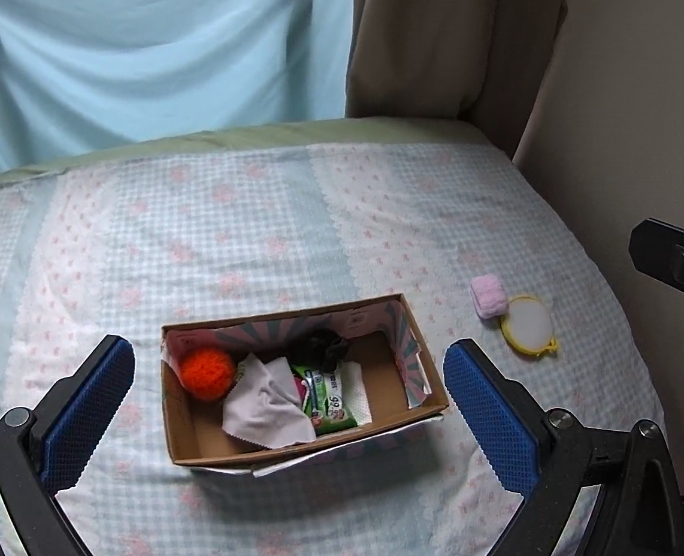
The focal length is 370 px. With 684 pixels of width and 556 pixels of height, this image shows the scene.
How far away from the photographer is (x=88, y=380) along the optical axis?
8.0 centimetres

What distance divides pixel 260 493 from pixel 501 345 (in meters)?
0.43

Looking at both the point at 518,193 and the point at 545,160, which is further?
the point at 545,160

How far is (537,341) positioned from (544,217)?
1.125 feet

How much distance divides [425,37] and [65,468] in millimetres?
953

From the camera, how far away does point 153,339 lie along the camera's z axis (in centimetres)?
49.5

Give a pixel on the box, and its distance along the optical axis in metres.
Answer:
[417, 348], 0.461 metres

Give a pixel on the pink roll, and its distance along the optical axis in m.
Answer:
[489, 295], 0.580 m

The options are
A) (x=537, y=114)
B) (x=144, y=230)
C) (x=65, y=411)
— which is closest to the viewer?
(x=65, y=411)

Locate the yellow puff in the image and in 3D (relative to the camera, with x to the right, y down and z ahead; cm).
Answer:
(529, 327), at (32.3, 9.1, 57.3)

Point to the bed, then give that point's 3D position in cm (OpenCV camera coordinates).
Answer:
[231, 228], at (-19.7, -8.8, 63.6)

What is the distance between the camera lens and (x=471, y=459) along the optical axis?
1.498 feet

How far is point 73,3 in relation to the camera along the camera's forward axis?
1.784 feet

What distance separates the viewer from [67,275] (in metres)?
0.52

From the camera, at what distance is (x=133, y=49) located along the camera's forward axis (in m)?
0.72

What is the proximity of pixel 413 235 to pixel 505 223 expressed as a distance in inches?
8.97

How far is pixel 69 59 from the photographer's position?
0.66 m

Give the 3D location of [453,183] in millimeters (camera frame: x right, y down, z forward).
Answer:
(253, -206, 782)

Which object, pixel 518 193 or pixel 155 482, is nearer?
pixel 155 482

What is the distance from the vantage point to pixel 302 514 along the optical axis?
391 mm

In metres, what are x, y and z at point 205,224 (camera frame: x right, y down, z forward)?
(-0.248, -0.096, 0.634)
